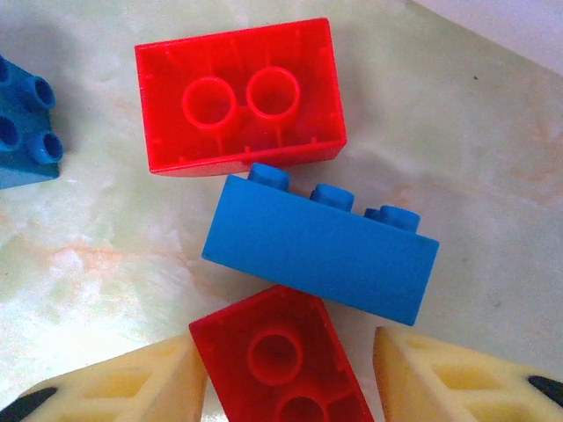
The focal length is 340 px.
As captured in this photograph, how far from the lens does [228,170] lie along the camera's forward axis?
9.6 cm

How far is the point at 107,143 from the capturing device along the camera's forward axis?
106 millimetres

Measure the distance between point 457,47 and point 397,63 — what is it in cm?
2.0

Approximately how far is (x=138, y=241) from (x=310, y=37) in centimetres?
7.6

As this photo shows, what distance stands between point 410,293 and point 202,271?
0.061m

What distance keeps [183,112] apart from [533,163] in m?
0.103

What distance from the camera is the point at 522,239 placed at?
0.103 m

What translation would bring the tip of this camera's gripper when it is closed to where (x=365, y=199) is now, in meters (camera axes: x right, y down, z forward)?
(0.023, -0.040, 0.011)

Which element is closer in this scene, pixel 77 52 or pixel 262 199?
pixel 262 199

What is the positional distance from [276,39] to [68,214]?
0.081m

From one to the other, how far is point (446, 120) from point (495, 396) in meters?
0.077

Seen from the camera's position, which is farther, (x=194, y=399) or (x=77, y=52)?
(x=77, y=52)

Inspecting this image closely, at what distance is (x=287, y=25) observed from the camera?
3.22 inches

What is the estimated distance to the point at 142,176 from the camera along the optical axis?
10.6cm

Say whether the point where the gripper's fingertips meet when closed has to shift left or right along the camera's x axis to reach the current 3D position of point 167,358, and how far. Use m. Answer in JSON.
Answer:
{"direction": "left", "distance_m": 0.027}

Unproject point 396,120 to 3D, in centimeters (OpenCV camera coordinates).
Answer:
(3.4, -2.8, 10.5)

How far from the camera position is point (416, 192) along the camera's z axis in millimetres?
104

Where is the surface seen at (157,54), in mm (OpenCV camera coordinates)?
(-31, -39, 84)

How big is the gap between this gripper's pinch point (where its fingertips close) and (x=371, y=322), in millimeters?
27

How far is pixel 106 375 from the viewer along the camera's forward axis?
6.9cm

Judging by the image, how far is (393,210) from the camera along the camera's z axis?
7.9cm

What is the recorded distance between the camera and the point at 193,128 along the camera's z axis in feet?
0.277

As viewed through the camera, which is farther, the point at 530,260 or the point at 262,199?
the point at 530,260

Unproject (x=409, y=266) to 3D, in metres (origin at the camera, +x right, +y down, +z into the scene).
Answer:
(0.027, 0.012, 0.073)
